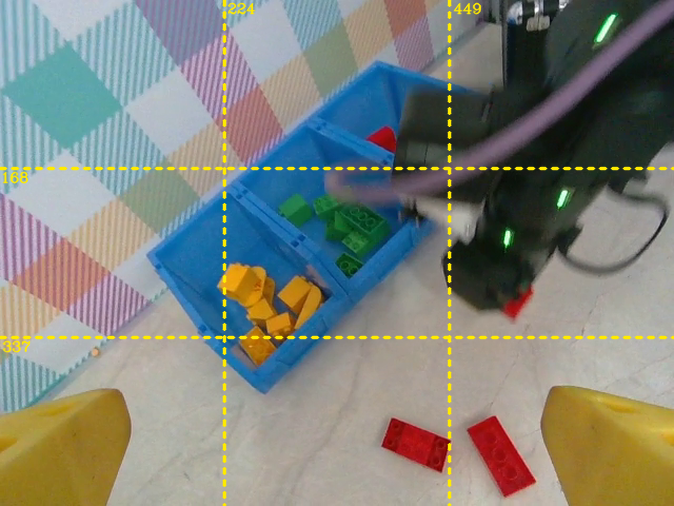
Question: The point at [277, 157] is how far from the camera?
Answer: Around 603 mm

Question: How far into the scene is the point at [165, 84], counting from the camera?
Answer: Around 540 mm

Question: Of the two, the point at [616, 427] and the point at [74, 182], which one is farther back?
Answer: The point at [74, 182]

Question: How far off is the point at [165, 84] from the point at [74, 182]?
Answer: Around 174 mm

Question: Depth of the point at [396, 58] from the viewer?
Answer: Around 761 mm

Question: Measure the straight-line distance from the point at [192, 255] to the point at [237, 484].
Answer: Around 300 mm

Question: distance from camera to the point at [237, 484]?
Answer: Around 465 mm

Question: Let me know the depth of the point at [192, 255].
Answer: Around 587 mm

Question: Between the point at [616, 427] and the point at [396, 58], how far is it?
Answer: Around 797 mm

